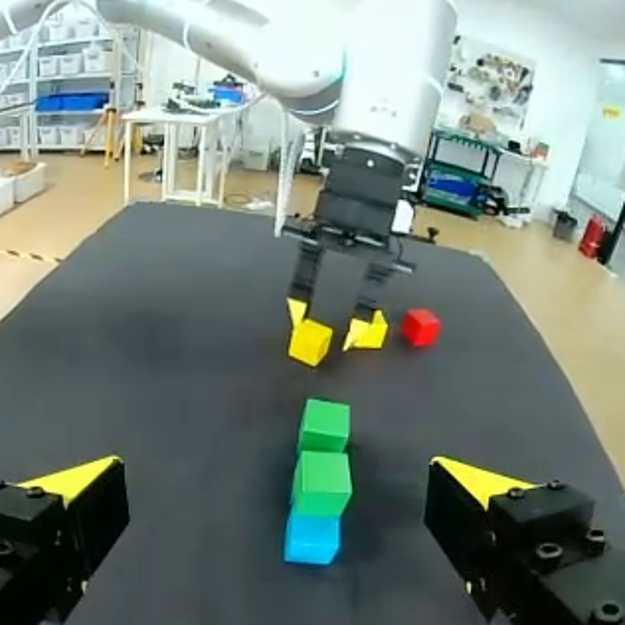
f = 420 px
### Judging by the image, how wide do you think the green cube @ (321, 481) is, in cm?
My estimate is 3.4 cm.

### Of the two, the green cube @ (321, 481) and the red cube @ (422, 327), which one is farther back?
My answer is the red cube.

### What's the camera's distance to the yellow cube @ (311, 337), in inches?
Its depth is about 15.9 in.

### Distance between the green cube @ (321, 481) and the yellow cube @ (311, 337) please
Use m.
It comes to 0.190 m.

